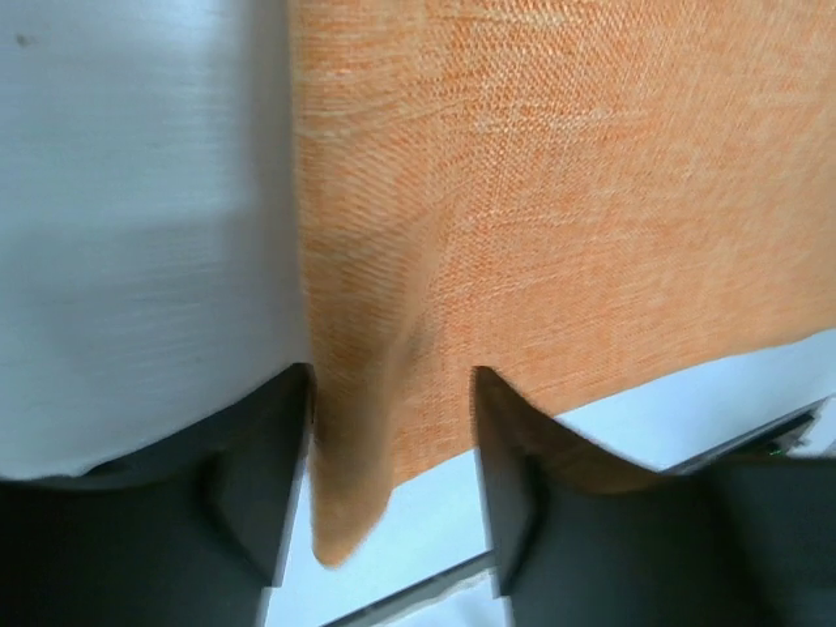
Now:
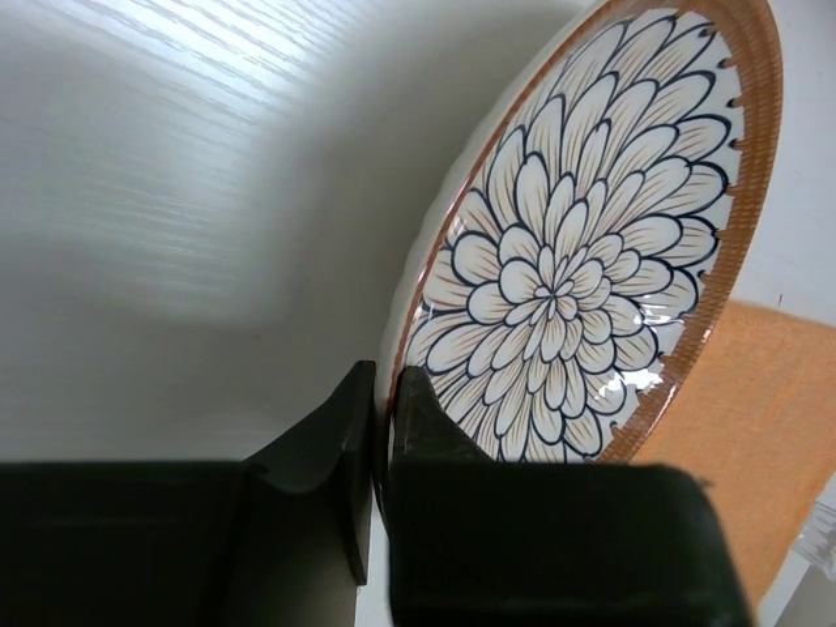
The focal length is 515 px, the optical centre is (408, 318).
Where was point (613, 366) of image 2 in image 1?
out of view
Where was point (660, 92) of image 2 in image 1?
out of view
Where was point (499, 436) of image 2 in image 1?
out of view
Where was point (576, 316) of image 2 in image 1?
out of view
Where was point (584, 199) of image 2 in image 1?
out of view
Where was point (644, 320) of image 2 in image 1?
out of view
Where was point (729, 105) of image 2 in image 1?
out of view
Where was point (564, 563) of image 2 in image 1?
on the gripper
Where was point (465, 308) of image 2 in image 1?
out of view
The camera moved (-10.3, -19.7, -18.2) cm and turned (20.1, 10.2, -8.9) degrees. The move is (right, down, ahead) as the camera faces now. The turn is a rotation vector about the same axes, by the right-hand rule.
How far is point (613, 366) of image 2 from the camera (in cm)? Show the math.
Match in image 1: out of view, so can't triangulate
Estimated depth ≈ 24.1 cm
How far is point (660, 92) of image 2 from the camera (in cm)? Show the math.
Match in image 1: out of view, so can't triangulate
Estimated depth ≈ 17.2 cm
